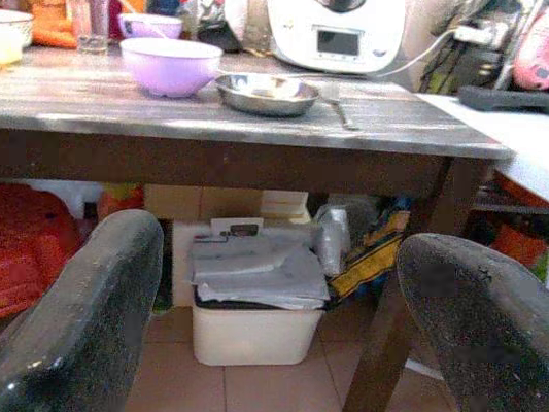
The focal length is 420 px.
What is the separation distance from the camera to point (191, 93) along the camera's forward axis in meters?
0.580

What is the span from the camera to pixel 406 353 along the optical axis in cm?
79.4

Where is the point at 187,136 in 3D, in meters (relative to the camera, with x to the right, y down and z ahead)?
(-0.101, -0.081, 0.486)

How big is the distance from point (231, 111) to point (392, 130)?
0.218 m

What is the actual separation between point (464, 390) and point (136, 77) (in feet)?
1.876

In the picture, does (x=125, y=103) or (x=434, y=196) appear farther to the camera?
(x=434, y=196)

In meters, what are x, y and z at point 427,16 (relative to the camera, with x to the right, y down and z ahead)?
(0.418, -0.516, 1.156)

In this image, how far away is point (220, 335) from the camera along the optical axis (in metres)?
0.996

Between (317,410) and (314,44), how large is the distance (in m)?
0.817

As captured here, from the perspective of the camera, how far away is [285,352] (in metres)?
1.063

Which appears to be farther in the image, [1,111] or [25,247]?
[25,247]

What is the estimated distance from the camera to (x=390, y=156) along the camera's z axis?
1.800 feet

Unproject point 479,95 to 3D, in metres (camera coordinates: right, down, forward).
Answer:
(0.374, -0.202, 0.775)

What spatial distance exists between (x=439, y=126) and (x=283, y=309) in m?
0.544

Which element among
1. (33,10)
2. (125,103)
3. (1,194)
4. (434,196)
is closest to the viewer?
(125,103)

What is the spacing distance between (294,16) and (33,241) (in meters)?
0.655

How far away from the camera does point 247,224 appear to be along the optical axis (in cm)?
106.1

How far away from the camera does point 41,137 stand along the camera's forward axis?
0.467m

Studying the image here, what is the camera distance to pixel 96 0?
736mm

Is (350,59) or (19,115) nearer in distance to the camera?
(19,115)

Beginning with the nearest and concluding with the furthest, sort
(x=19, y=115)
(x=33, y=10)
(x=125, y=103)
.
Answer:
(x=19, y=115), (x=125, y=103), (x=33, y=10)

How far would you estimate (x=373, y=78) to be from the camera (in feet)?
3.021
